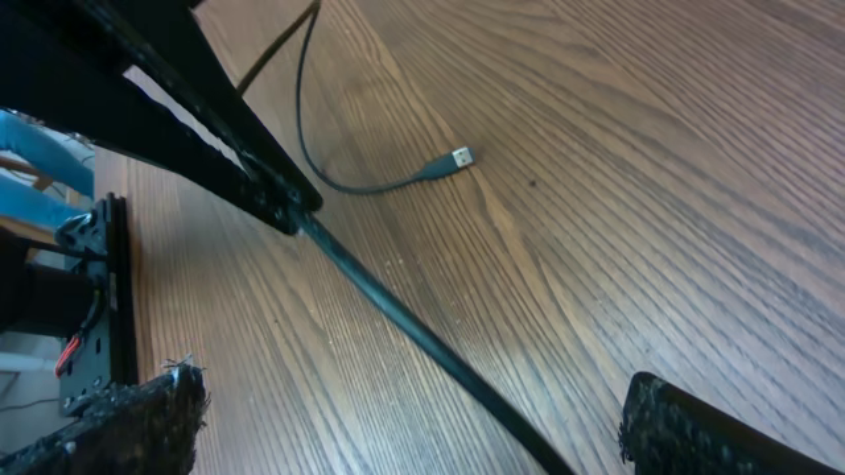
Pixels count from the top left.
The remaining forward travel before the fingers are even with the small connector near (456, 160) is 24.7 cm.
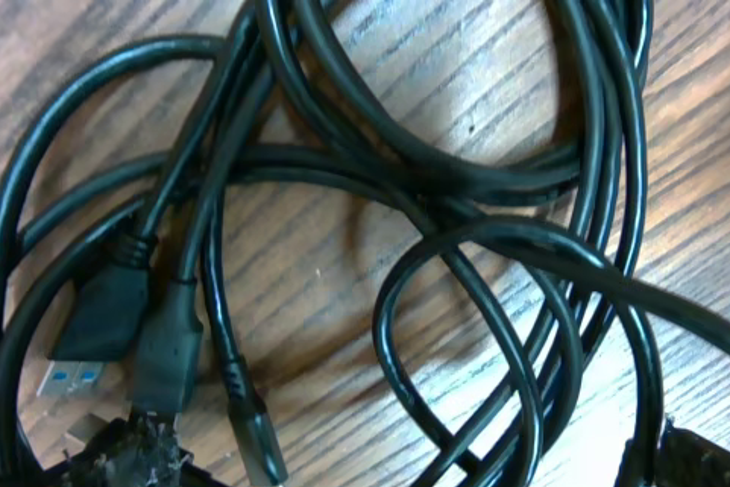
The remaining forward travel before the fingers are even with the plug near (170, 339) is 2.9 cm.
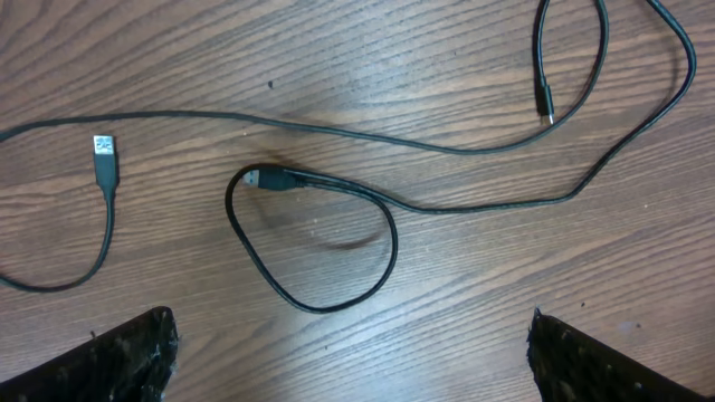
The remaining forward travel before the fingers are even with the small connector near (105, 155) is 18.3 cm.
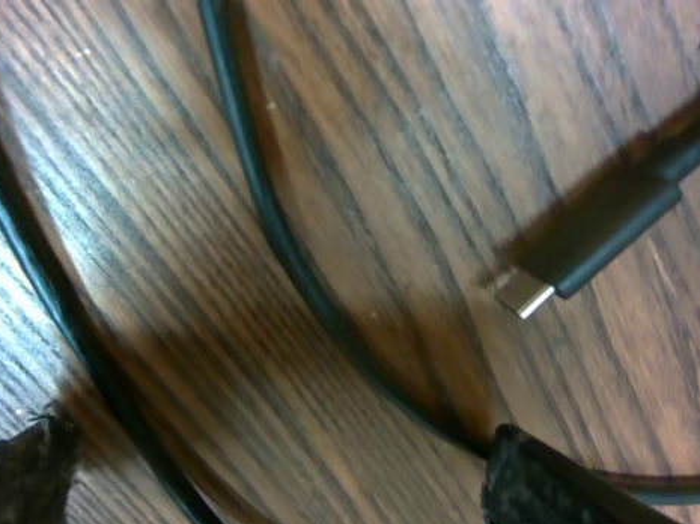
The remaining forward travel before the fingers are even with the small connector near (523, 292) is 0.5 cm.
